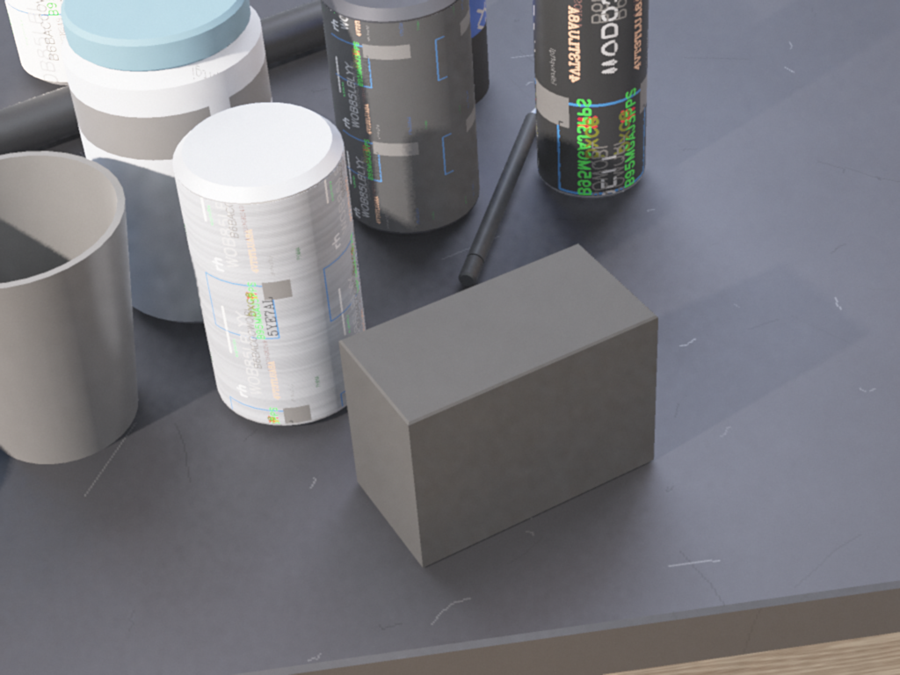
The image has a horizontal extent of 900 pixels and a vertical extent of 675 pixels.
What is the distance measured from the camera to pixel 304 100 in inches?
34.84

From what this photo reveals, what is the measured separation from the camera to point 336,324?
665 millimetres

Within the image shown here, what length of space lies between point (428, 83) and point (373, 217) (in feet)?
0.261

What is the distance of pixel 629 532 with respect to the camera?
2.086ft

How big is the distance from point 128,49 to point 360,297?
0.446 ft

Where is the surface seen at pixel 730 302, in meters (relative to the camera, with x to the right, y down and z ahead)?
(0.125, -0.015, 0.736)

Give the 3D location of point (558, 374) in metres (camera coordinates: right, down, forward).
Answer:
(0.040, 0.014, 0.605)

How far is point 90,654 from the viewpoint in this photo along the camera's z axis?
0.606 m

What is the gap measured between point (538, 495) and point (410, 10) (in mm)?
219

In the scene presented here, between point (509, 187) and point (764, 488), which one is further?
point (509, 187)

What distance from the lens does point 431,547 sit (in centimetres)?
62.3

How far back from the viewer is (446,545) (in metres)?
0.627

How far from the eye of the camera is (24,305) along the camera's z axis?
61.5 cm

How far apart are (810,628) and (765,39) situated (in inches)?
15.65

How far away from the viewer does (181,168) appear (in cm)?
62.8

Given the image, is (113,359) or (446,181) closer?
(113,359)

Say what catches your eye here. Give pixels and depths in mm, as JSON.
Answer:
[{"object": "pen", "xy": [498, 202], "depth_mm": 790}, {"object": "can", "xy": [272, 257], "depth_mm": 630}]

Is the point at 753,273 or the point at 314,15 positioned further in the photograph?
the point at 314,15
